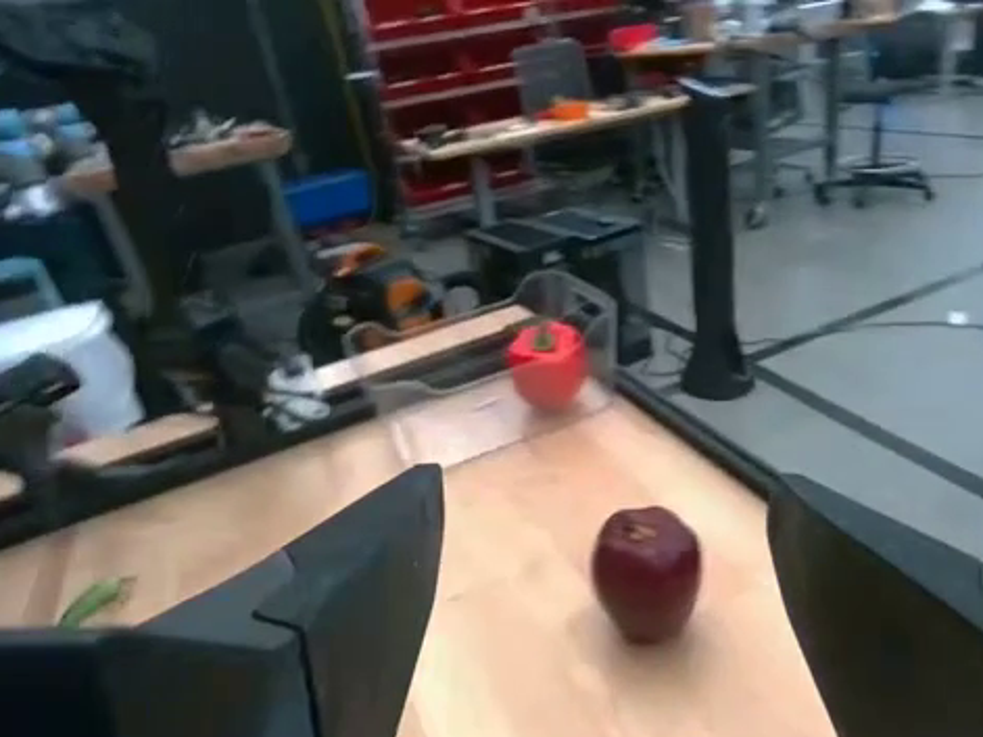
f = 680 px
**Question:** How far ahead of your fingertips is the dark red apple located at 645,573, counting only the way the gripper faces? I need it in cm. Leave out the unit.
**Answer:** 23.9

**Question:** what in-plane offset gets the end effector aligned with the dark red apple located at 645,573 in the wrist cam view
I need it in cm. Leave out the unit. Use signs: + is right and up.
**Answer:** [+4.3, -19.3]

